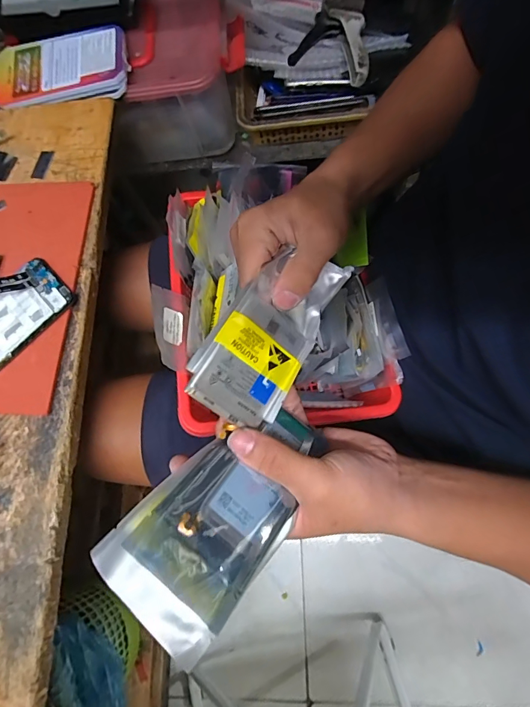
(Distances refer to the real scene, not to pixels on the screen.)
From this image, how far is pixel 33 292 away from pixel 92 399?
0.13 m

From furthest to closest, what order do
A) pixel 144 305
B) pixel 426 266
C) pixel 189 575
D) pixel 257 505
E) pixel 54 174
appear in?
1. pixel 144 305
2. pixel 54 174
3. pixel 426 266
4. pixel 257 505
5. pixel 189 575

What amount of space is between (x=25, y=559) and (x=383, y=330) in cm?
36.7

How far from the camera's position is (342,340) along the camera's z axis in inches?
14.47

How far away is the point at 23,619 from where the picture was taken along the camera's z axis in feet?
1.08

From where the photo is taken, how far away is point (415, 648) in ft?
2.79

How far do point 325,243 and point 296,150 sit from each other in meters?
0.43

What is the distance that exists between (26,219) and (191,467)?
341 millimetres

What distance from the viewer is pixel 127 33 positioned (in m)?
0.48

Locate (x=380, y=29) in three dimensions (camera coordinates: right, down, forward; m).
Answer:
(0.172, -0.479, 0.542)

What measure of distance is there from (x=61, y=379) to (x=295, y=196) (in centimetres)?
27.5

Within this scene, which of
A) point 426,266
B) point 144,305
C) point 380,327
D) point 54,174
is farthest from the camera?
point 144,305

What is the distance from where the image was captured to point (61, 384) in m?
0.37

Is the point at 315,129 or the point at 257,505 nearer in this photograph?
the point at 257,505

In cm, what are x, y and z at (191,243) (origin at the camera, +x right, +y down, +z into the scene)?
(-7.2, -11.0, 38.1)

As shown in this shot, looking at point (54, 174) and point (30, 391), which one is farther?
point (54, 174)

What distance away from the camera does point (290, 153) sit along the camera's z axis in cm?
61.4

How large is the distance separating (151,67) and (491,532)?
62.3 centimetres

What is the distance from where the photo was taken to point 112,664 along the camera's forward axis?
0.65m

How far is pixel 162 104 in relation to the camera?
52.3 centimetres

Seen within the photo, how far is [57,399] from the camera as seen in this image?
36.9cm

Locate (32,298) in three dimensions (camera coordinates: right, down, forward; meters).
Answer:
(-0.230, -0.055, 0.387)

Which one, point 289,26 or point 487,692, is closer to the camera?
point 289,26
